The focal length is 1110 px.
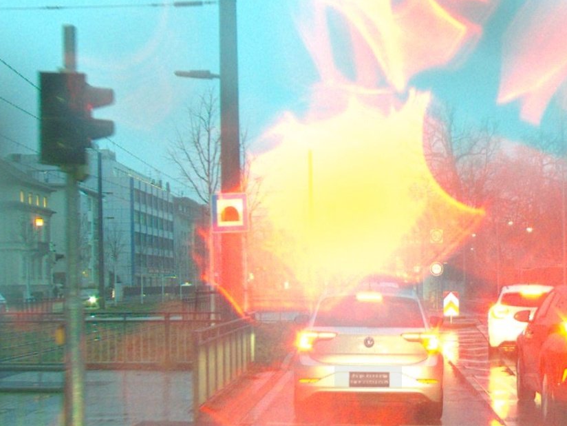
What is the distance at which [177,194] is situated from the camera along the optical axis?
708 inches

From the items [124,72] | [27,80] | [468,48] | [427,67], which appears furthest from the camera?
[427,67]

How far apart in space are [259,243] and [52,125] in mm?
8772

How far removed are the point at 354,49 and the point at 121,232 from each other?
4.63 m

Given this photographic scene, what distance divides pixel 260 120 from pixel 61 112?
8.71 meters

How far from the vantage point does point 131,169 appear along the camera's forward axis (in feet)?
58.6

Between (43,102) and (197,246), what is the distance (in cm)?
855

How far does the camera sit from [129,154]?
18.0 m

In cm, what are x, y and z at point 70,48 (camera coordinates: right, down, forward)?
(-179, -132, 976)

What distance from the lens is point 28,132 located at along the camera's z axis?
9513mm

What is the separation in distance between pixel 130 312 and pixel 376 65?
5.88 m

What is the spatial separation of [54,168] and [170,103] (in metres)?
8.43

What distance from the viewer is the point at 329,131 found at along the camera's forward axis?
18.1 m

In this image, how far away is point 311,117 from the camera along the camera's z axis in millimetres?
17990

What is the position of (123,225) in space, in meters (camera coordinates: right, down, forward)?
(-2.51, 0.18, 17.86)

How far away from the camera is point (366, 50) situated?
1808 centimetres

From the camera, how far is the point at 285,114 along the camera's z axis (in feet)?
59.1

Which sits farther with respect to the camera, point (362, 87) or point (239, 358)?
point (362, 87)

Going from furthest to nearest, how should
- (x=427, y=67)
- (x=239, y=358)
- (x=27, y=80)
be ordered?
1. (x=427, y=67)
2. (x=239, y=358)
3. (x=27, y=80)

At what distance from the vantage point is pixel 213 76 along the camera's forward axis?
18.1 m

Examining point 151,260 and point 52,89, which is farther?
point 151,260

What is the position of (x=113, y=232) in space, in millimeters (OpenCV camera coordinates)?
(-2661, 300, 17874)

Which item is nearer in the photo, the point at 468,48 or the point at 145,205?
the point at 145,205
